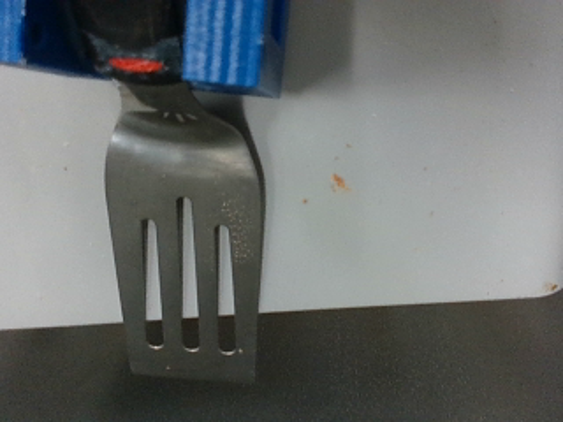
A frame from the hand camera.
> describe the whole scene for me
A slotted metal turner with a dark handle is held in a ridged blue part at the top left. Behind it is a pale, flat surface with a rounded corner and a few crumb-like specks. Below that, a dark grey surface runs along the bottom of the image.
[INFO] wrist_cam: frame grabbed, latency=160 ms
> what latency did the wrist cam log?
It logged a latency of 160 ms.
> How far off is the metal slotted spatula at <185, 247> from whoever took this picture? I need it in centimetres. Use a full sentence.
Measured from the camera, the metal slotted spatula at <185, 247> is 15.5 centimetres away.
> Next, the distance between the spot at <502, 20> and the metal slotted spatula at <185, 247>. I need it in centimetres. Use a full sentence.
Going straight from the spot at <502, 20> to the metal slotted spatula at <185, 247> covers 10.0 centimetres.
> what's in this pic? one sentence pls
A metal slotted spatula hangs down from a blue holder, over a white surface with a dark area below it.
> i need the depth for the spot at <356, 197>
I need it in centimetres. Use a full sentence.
In camera coordinates, the spot at <356, 197> has a depth of 14.4 centimetres.
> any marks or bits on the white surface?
Yes, there are a few small orange-brown specks on it.
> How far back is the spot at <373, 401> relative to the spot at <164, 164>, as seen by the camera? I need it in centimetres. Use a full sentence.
Seen from the camera, the spot at <373, 401> lies further off than the spot at <164, 164> by about 18.3 centimetres.
